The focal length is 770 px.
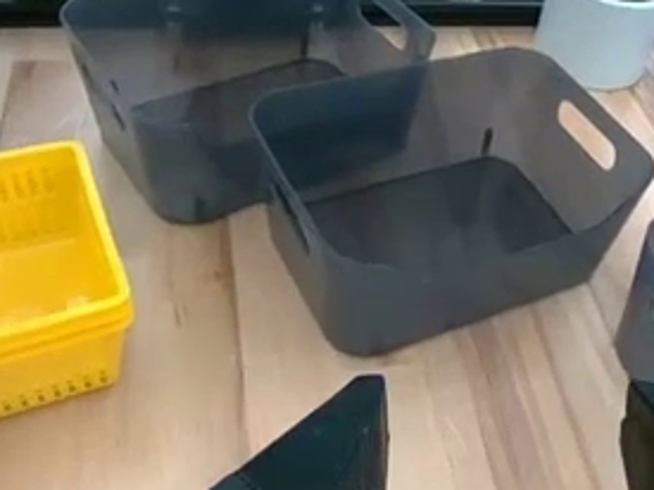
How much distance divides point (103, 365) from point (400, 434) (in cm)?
14.3

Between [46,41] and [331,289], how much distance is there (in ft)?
1.10

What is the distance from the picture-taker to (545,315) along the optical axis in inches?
17.00

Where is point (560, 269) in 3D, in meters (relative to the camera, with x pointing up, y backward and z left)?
(-0.014, -0.419, -0.131)

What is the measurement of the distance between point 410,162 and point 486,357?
0.15m

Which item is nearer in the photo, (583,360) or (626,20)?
(583,360)

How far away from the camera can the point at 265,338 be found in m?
0.42

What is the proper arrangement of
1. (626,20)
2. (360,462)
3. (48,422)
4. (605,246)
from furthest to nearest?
(626,20)
(605,246)
(48,422)
(360,462)

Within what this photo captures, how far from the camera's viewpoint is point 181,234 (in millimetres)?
466

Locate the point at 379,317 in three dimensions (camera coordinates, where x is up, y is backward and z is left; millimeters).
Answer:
(-37, -386, -27)

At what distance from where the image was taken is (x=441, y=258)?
462 millimetres

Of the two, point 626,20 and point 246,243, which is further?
point 626,20

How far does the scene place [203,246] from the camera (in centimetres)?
46.0

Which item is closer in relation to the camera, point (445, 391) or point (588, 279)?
point (445, 391)

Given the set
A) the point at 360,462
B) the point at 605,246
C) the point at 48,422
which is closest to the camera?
the point at 360,462

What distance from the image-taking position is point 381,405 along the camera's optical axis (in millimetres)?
95

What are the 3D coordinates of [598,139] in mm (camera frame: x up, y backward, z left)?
(72, -507, -185)

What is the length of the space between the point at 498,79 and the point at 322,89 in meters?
0.12

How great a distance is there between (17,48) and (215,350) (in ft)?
0.99

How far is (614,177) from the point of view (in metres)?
0.43

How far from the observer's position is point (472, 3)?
2.090 feet

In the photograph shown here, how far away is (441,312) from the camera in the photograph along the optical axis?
15.82 inches

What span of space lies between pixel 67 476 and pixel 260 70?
32.6 centimetres
